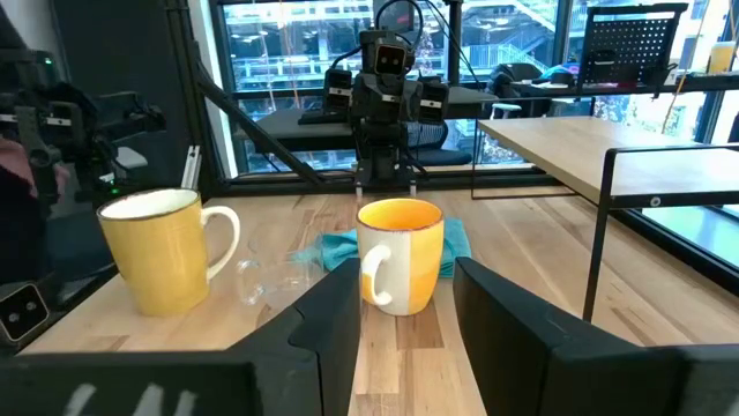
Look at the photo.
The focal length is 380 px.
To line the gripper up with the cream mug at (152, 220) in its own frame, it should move 22 cm left and 8 cm down.
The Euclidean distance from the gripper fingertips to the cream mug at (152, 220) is 33 cm.
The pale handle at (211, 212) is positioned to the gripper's left.
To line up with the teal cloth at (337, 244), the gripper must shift left.
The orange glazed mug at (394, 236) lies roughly 23 cm from the fingertips.
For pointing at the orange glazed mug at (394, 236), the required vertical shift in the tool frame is down.
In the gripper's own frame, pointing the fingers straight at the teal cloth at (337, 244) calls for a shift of 7 cm left and 17 cm down.
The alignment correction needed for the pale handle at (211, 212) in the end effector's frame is 19 cm left and 9 cm down.
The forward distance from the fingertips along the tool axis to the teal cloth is 37 cm.
